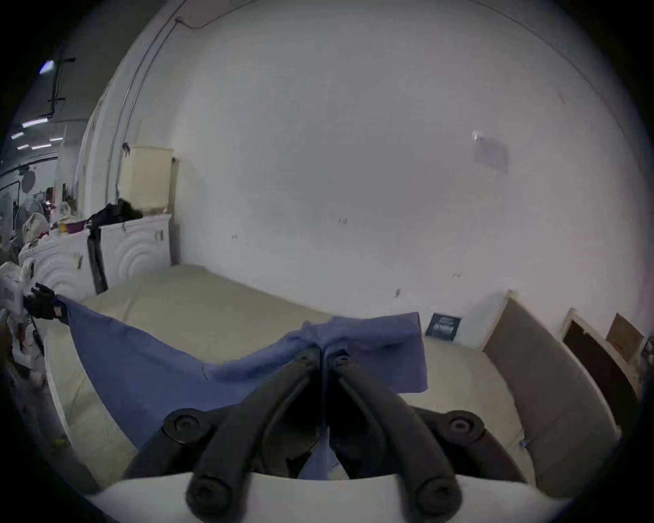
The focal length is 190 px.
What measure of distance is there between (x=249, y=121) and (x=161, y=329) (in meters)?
1.171

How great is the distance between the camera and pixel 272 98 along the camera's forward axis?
0.819 m

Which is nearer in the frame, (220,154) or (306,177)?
(306,177)

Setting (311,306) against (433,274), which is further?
(311,306)

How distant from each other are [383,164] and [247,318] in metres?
0.940

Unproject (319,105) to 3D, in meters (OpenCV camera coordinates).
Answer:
(-0.040, -0.796, 0.780)

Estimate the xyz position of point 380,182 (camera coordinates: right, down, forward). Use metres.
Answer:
(0.243, -0.364, 0.818)

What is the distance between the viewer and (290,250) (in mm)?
1018

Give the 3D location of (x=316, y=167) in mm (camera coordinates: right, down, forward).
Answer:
(-52, -459, 874)

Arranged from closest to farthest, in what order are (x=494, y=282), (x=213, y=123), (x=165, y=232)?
(x=494, y=282) → (x=213, y=123) → (x=165, y=232)

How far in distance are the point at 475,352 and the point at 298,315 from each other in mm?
946

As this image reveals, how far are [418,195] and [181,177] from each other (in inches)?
63.56

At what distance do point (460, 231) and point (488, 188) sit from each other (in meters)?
0.272

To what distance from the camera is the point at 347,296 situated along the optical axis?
39.14 inches

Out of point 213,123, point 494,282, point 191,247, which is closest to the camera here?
point 494,282

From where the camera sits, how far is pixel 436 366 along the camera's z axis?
660mm

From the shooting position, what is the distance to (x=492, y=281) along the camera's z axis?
0.768 m

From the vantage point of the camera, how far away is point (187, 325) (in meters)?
0.644

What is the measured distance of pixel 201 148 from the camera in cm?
102.1

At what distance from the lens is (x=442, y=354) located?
736 mm

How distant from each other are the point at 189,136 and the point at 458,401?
7.137ft

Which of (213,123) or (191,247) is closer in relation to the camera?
(213,123)

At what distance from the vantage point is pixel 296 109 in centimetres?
81.2
